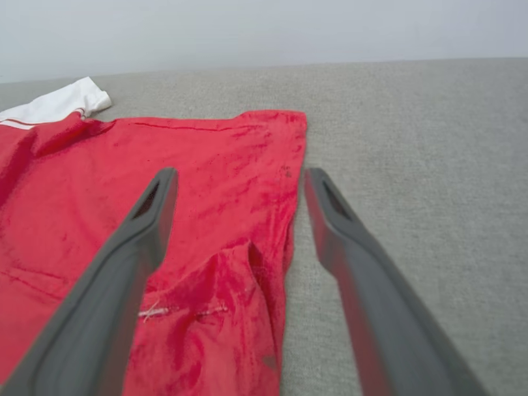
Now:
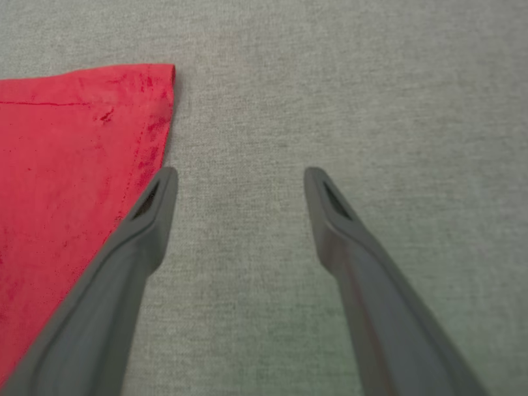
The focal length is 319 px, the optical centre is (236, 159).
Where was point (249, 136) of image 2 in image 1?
[389, 227]
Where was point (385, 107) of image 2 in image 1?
[488, 223]
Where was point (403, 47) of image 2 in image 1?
[494, 186]
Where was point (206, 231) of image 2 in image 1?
hidden
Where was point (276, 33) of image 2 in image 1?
[399, 163]
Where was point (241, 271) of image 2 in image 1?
hidden
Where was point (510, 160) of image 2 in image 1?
out of view
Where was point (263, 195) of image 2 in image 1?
[404, 268]
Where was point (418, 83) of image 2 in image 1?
[509, 210]
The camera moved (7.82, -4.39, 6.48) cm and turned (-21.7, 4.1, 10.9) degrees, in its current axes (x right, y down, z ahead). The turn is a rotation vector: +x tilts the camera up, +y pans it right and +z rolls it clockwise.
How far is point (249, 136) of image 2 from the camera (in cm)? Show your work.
Match in image 1: (389, 227)
Lens distortion: small
With the camera's turn undone = (389, 227) rotated by (21.7, -4.1, -10.9) degrees = (361, 78)
Disparity in x = 361 - 249 = 112 px
Pixels from centre = 361 - 236 = 125 px
Depth = (focal length * move right - pixels from centre * move ahead) / disparity = (319 * 7.82 - 125 * 6.48) / 112 = (2494.58 - 810) / 112 = 1684.58 / 112 = 15.0 cm
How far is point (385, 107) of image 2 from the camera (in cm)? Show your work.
Match in image 1: (488, 223)
Lens distortion: too large to triangulate
Depth ~ 14.3 cm
